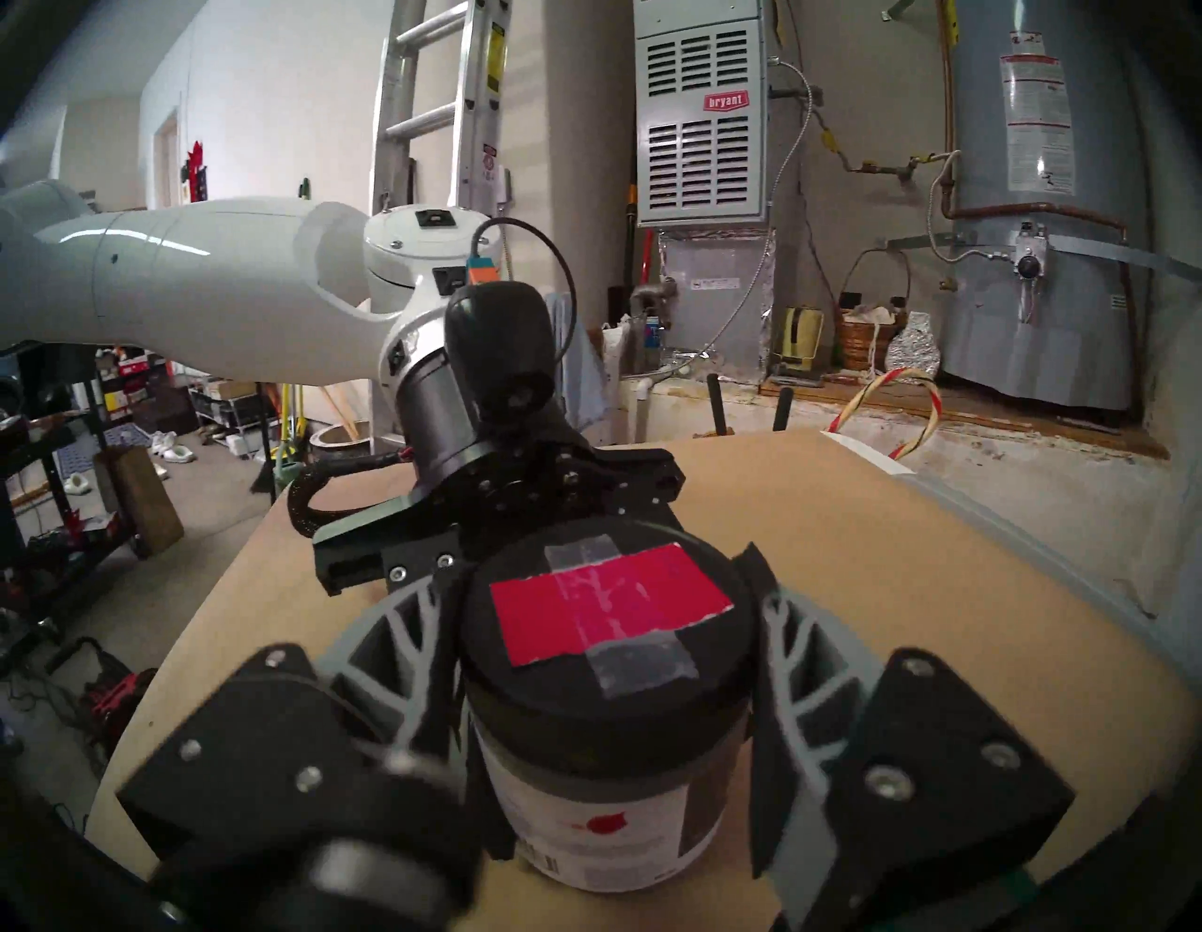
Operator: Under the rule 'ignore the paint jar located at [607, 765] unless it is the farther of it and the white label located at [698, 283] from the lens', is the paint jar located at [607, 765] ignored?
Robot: yes
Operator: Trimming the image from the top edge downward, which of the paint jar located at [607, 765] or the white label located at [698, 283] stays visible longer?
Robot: the paint jar
